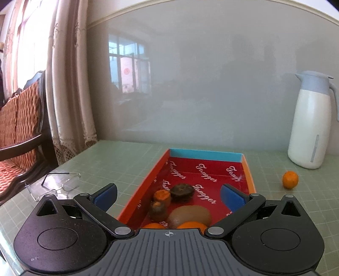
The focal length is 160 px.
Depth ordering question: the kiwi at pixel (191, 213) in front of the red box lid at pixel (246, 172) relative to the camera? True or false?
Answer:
true
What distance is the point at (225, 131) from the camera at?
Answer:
About 49.6cm.
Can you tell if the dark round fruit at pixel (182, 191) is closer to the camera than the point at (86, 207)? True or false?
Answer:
false
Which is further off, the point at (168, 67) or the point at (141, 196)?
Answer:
The point at (168, 67), it's more distant.
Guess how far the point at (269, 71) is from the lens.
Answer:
It's roughly 37.7cm from the lens.
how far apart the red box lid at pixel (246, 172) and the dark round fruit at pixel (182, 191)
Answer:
About 12.2cm, straight-line.
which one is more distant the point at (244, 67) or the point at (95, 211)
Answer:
The point at (244, 67), it's more distant.
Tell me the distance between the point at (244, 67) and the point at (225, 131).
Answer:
Best guess: 21.8cm.
